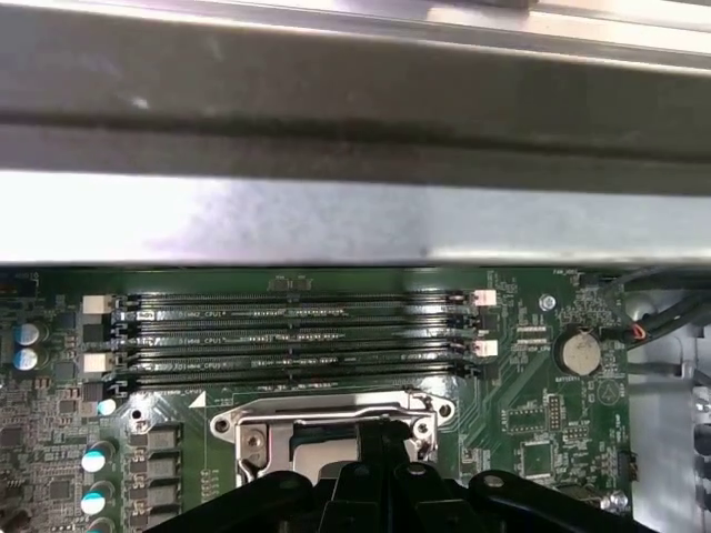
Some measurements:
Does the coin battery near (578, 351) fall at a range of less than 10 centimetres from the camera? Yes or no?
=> no
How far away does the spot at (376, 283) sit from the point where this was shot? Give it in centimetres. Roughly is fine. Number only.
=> 19
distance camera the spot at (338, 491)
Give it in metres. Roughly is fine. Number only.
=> 0.10
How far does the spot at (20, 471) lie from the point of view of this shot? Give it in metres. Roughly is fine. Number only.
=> 0.16
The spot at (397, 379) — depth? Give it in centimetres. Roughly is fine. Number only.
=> 19
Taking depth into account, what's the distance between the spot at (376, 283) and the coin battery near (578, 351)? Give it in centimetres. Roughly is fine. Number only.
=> 10
